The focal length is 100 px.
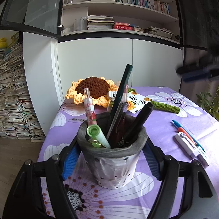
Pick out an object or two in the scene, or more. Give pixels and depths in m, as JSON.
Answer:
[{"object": "green-capped pen", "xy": [97, 136], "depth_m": 0.075}, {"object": "grey-rimmed white pen holder", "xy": [112, 161], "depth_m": 0.077}, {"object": "crocheted sunflower", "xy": [92, 91], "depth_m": 0.334}, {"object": "white correction tape", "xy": [192, 148], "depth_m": 0.153}, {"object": "long dark green pencil", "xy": [121, 94], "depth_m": 0.101}, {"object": "black marker", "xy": [139, 121], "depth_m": 0.090}]

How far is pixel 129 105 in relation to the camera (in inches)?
11.76

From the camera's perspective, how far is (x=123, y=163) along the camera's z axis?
3.18 inches

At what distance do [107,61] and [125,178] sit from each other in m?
0.67

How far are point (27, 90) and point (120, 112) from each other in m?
0.86

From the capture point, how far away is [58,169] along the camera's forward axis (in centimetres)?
6.2

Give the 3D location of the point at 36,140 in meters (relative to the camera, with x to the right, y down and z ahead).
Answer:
(-0.749, 0.318, 0.829)

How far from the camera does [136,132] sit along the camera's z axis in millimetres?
96

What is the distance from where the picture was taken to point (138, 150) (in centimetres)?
7.9

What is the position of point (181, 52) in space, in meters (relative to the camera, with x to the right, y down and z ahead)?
(0.640, -0.517, 0.659)

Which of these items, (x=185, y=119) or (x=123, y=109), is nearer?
(x=123, y=109)

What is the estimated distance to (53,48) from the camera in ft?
1.63

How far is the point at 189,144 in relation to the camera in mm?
164

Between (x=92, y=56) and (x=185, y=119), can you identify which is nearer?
(x=185, y=119)

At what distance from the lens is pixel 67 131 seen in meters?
0.24

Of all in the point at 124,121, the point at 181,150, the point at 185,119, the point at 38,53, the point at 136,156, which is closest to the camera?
the point at 136,156

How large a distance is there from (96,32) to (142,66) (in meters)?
0.41

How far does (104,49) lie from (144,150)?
0.66 metres
